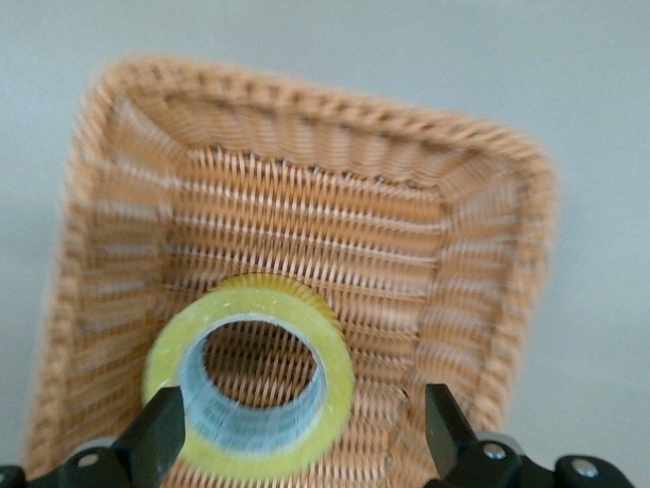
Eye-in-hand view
- Depth to the spot at pixel (252, 60), please. Measure in meters.
- Somewhere near 0.254 meters.
- Depth to the spot at pixel (177, 149), please. Measure in meters.
- Somewhere near 0.252 meters.
- Depth to the spot at pixel (136, 397), please. Measure in meters.
- Somewhere near 0.270 meters.
- Depth to the spot at pixel (483, 169), please. Measure in meters.
- Somewhere near 0.216 meters.
- Depth to the spot at pixel (259, 195), please. Measure in meters.
- Somewhere near 0.259 meters.
- Depth to the spot at pixel (292, 421), please. Measure in meters.
- Somewhere near 0.242 meters.
- How much distance separates the camera from the spot at pixel (212, 273)? Measure in meters.
- 0.263 meters.
